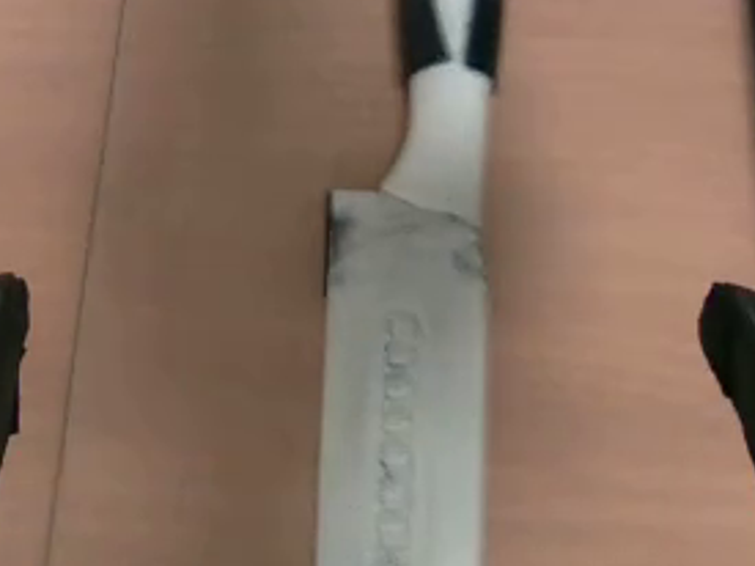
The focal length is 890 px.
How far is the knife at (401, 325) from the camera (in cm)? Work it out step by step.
Physical size: about 4.3 cm
Opposite edges: (327, 323), (484, 328)
Size in the image = sqrt((484 - 327)^2 + (328 - 323)^2) = 157 px
Depth = focal length * physical size / size in the image = 890 * 4.3 / 157 = 24.4 cm
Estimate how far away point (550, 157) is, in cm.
27.3
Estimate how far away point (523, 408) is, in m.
0.25
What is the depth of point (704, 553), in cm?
23.3
